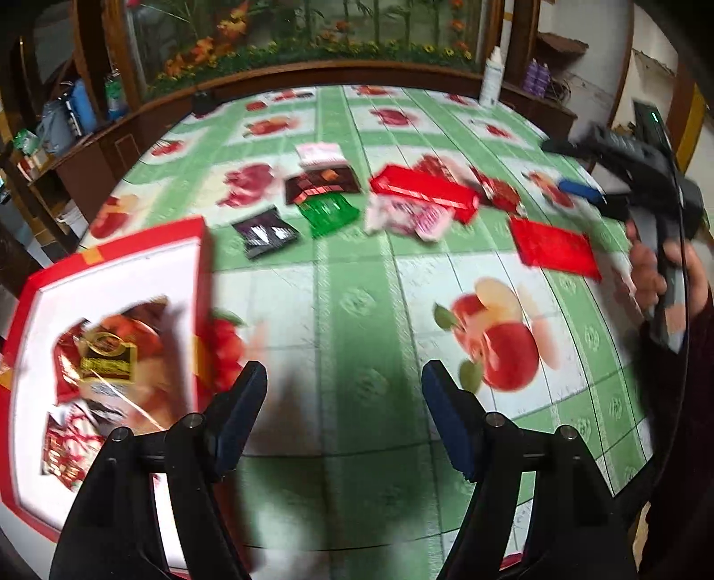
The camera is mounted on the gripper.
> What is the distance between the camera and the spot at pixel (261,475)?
About 12.2 centimeters.
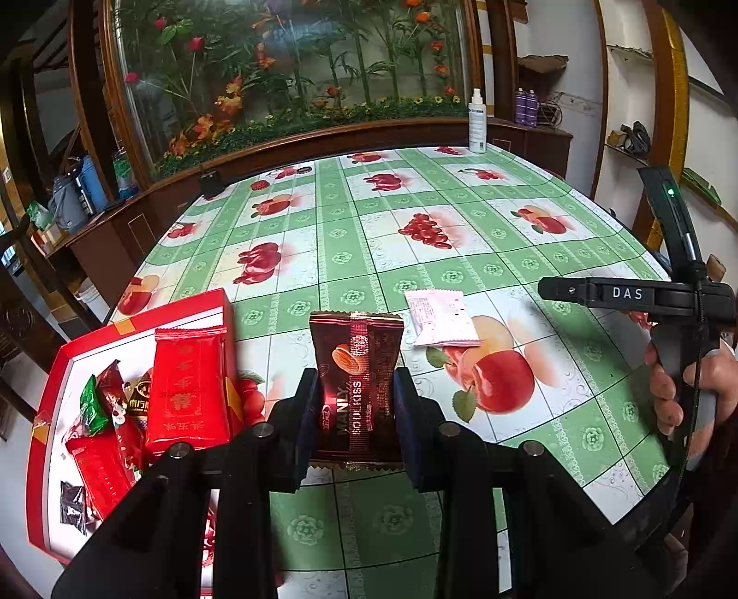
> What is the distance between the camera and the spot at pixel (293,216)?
About 42.6 centimeters.
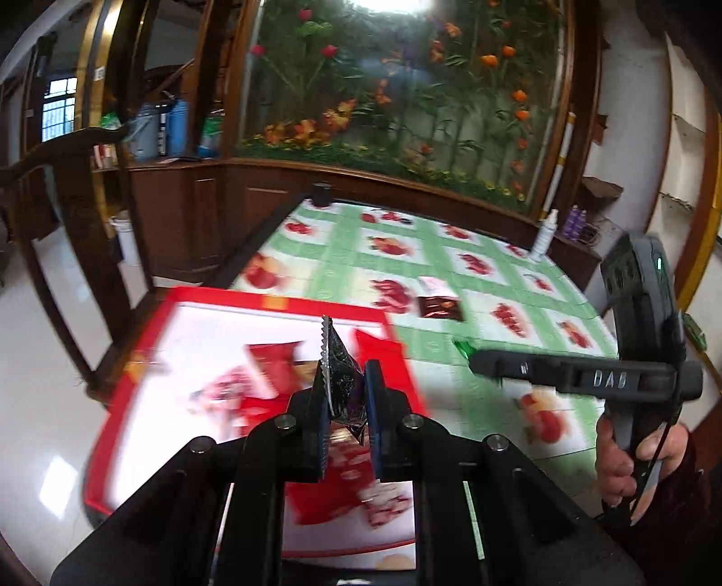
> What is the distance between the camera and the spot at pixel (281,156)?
About 130.7 centimeters.
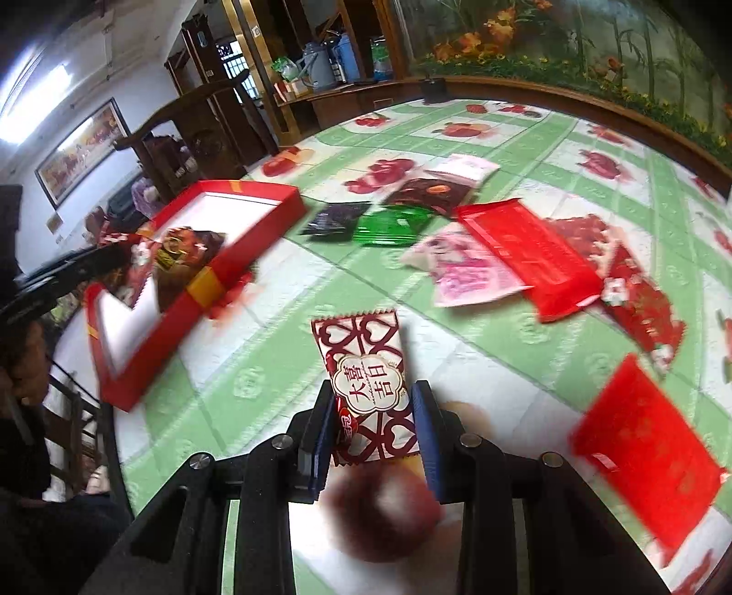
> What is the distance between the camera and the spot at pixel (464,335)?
About 14.3 centimeters.
